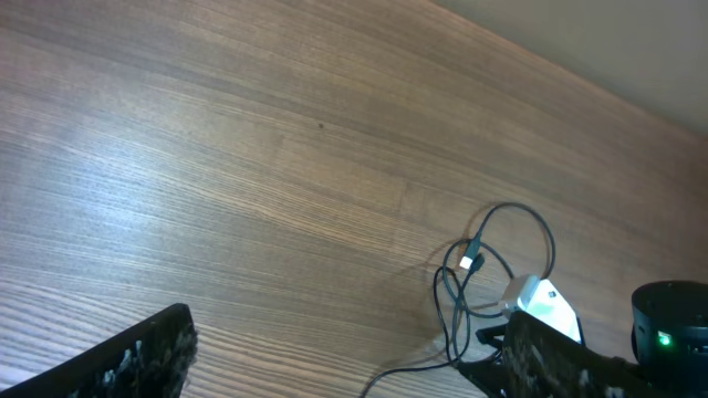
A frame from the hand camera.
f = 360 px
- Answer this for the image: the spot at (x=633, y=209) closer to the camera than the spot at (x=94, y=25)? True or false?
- False.
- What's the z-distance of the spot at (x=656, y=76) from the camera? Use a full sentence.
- The camera sees the spot at (x=656, y=76) at a depth of 571 mm.
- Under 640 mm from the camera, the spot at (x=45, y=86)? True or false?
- True.
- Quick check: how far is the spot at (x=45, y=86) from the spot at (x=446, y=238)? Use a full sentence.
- The spot at (x=45, y=86) and the spot at (x=446, y=238) are 474 mm apart.
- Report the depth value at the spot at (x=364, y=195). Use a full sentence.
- From the viewpoint of this photo, the spot at (x=364, y=195) is 440 mm away.
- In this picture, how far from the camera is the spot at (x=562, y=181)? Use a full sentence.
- From the viewpoint of this photo, the spot at (x=562, y=181) is 540 mm away.
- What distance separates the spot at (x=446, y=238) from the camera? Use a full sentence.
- The spot at (x=446, y=238) is at a depth of 463 mm.
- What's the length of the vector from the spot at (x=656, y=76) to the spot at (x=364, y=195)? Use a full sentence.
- The spot at (x=656, y=76) and the spot at (x=364, y=195) are 528 mm apart.
